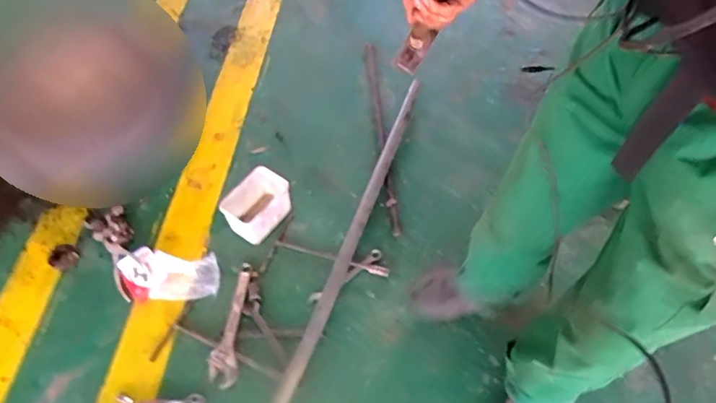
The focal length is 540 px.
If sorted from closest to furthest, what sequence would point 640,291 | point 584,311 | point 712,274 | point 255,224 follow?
point 712,274 → point 640,291 → point 584,311 → point 255,224

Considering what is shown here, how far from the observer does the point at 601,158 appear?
647 mm

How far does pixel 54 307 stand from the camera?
1.217 meters

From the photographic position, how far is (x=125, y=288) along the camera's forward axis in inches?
48.39

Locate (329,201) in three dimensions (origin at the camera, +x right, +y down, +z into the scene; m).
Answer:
(-0.074, 0.001, 1.393)

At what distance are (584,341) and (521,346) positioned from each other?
32.8 centimetres

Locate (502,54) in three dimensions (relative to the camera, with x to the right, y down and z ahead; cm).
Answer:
(42.9, -43.5, 159.8)

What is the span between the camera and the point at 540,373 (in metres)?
0.841

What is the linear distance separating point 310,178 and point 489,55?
0.664 meters

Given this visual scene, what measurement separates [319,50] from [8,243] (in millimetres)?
1017

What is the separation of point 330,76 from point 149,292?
0.818 m

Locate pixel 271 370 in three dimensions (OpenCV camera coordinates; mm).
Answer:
(-178, 346, 1102)

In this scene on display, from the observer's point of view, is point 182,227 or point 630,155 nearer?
point 630,155

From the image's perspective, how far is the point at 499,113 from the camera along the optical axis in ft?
5.144

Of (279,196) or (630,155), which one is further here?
(279,196)

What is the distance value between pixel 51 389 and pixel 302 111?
2.985ft

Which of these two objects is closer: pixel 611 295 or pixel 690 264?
pixel 690 264

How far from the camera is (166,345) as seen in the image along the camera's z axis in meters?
1.164

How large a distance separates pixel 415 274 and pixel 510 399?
1.142ft

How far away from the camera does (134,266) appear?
1240 millimetres

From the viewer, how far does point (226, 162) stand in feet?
4.783

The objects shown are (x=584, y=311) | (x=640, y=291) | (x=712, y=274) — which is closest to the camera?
(x=712, y=274)

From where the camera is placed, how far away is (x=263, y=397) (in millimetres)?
1078
